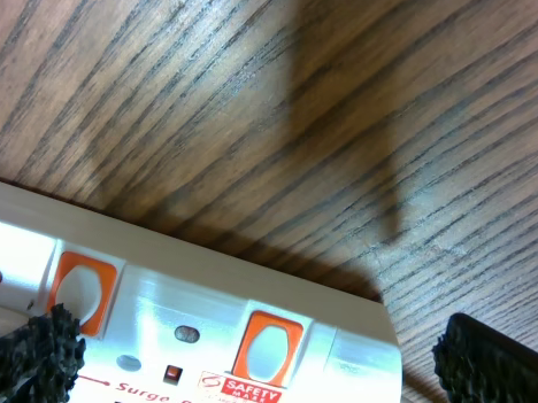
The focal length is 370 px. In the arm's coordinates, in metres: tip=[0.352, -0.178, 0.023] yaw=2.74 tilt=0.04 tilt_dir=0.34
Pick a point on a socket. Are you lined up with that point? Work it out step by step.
Socket: at (164, 291)
Where the gripper would land: (266, 283)
Gap right in the image: about -0.028 m
Gap up in the image: about 0.001 m
Image right, in the arm's axes = (cos(yaw), sin(yaw)) = (cos(2.74), sin(2.74)) = (-0.920, 0.391)
Image up, in the arm's axes = (-sin(yaw), cos(yaw)) = (-0.391, -0.920)
Move = gap right * image right + gap up * image up = -0.028 * (-0.920, 0.391) + 0.001 * (-0.391, -0.920) = (0.025, -0.012) m
Target = tip + move = (0.352, -0.178) + (0.025, -0.012) = (0.377, -0.190) m
Distance to move = sqrt(0.025^2 + (-0.012)^2) = 0.028 m
Lined up (within 0.02 m)? 0.028 >= 0.02, so no
